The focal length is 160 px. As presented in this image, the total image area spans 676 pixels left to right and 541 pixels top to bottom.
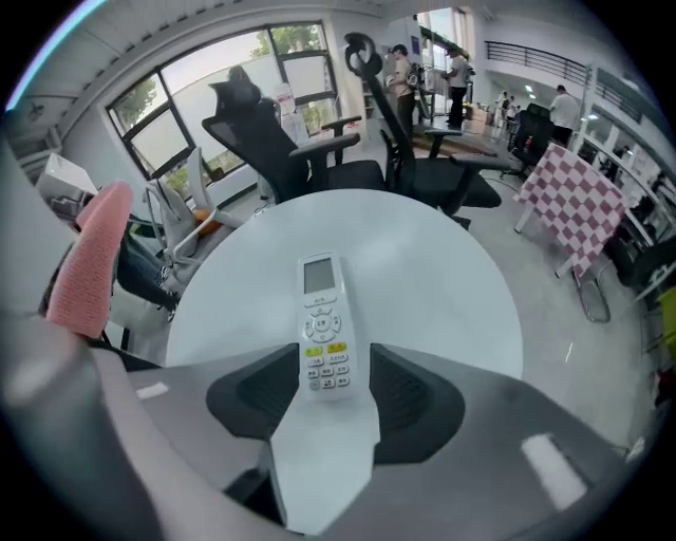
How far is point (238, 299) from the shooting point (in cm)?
20.4

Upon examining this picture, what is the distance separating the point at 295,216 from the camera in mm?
284

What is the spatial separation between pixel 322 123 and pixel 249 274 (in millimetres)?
3542

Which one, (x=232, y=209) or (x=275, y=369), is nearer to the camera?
(x=275, y=369)

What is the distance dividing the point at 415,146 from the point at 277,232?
335.8 centimetres

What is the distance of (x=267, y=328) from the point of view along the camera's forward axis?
0.564ft

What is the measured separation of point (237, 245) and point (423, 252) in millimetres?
313

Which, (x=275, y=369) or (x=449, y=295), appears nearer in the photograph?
(x=275, y=369)

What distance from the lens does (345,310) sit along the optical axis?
144mm

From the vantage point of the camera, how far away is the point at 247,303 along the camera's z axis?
0.20m

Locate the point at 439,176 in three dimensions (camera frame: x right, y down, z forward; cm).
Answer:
(52.1, -45.1, 65.7)

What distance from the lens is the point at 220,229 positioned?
0.80 metres

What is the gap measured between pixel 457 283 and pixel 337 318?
14.2 cm

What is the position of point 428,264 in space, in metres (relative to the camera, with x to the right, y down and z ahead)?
(0.112, -0.002, 0.178)

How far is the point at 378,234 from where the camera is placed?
0.22 m

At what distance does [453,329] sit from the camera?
5.16 inches

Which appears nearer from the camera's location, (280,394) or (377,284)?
(280,394)

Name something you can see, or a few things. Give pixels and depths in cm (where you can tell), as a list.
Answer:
- checkered cloth [576, 202]
- remote control [322, 318]: 14.3 cm
